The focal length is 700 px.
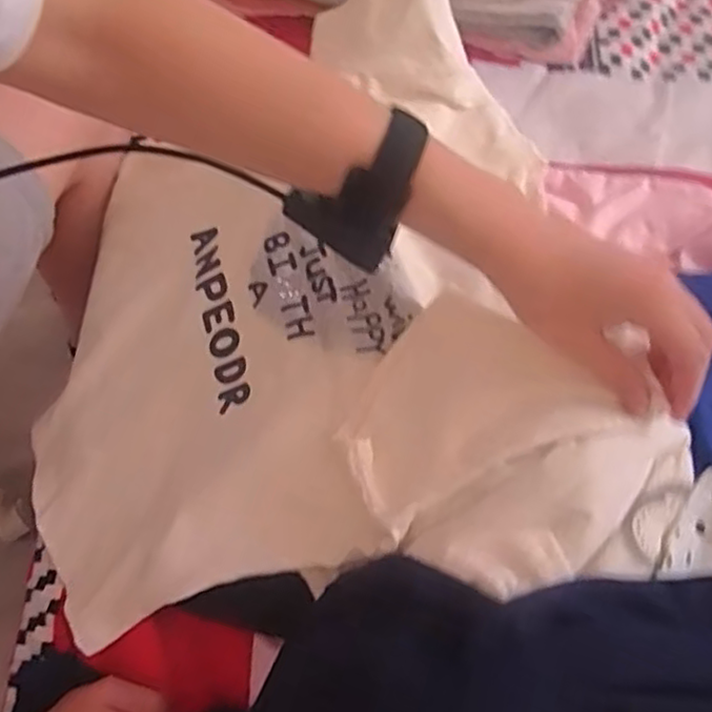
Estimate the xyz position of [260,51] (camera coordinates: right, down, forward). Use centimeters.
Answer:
(-4.7, -14.9, 33.9)

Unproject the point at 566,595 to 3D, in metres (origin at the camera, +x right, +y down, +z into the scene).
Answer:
(0.115, 0.132, 0.393)

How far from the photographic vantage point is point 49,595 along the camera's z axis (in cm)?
52.1

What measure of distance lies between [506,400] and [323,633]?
18.6 cm

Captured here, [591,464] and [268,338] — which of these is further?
[268,338]

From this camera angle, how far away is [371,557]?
1.421ft

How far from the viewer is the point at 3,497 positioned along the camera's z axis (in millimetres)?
884

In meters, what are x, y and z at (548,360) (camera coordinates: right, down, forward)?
(0.118, 0.003, 0.439)

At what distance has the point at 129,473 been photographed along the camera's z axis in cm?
52.2

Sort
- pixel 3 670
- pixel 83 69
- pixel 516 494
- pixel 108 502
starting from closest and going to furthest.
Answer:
pixel 83 69 → pixel 516 494 → pixel 108 502 → pixel 3 670

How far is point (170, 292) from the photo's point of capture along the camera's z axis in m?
0.569

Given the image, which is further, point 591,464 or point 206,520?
point 206,520

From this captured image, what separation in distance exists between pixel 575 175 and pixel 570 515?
0.327 metres

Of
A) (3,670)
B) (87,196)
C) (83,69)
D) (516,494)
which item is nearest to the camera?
(83,69)

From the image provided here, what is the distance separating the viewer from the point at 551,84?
0.654 meters

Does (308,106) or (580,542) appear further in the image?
(580,542)

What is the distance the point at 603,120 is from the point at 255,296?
1.190 feet

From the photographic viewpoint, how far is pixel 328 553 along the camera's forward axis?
446 mm

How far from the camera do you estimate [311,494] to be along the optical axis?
1.517ft

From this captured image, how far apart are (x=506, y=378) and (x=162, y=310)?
0.941ft

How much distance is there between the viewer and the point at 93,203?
2.189 feet

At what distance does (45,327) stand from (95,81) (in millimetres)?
820

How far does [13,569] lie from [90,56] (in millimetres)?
821
